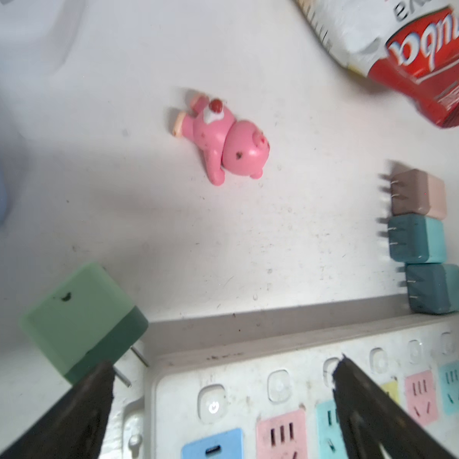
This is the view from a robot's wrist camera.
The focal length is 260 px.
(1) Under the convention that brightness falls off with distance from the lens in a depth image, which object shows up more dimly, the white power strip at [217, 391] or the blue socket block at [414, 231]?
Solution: the blue socket block
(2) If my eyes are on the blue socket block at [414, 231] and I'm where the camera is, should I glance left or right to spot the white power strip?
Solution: left
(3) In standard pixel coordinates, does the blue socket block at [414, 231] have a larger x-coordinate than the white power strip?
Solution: yes
